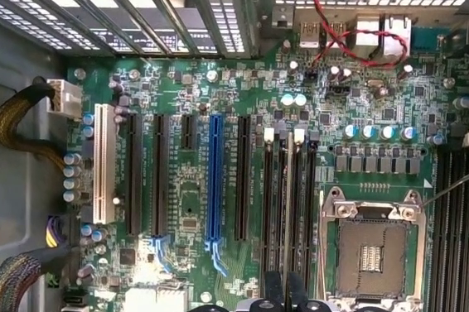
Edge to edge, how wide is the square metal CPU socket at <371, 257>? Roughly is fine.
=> 5cm
